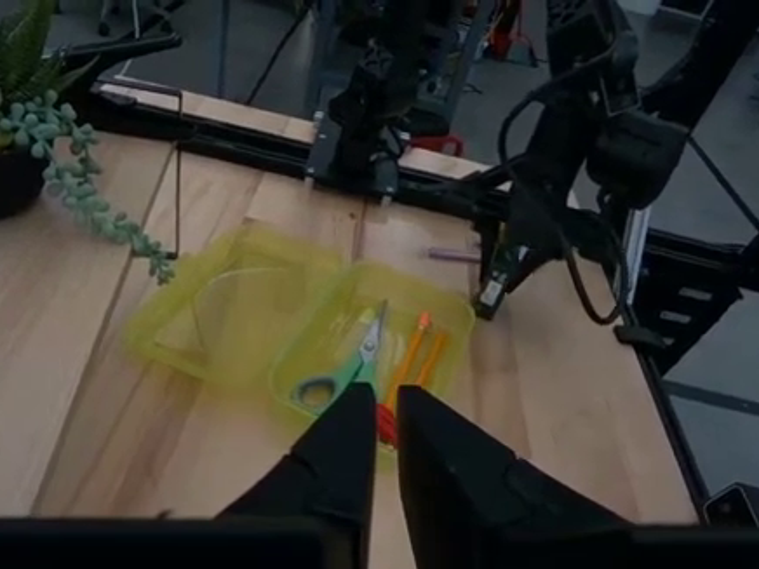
### State the distance between the gripper fingertips and the green scissors at column 315, row 392. Reply in plain English.
The Euclidean distance from the gripper fingertips to the green scissors at column 315, row 392 is 15.7 inches.

